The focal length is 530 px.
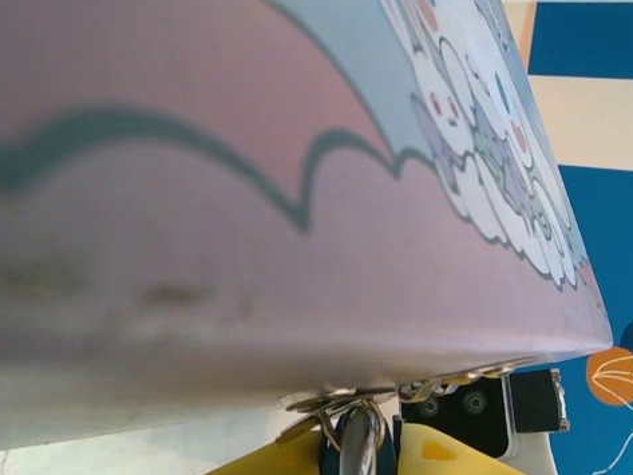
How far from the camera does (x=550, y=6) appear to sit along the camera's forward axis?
0.648 metres

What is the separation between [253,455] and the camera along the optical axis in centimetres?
8.0

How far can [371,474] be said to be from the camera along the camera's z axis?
0.069 meters

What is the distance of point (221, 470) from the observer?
0.076m

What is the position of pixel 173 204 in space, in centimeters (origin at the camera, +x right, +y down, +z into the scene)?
(-1.1, -0.3, 4.3)

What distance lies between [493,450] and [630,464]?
0.444 meters

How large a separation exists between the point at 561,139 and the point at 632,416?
0.317 metres

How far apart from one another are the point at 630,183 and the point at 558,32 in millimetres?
210

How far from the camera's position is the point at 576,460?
0.525m

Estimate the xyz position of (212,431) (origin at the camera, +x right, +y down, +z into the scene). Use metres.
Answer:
(-0.051, 0.096, 0.259)

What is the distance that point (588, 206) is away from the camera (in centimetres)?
57.9

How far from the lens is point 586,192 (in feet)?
1.914

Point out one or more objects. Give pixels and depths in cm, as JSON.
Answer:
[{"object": "padlock", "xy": [356, 466], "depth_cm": 7.0}]

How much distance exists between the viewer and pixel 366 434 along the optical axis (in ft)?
0.236
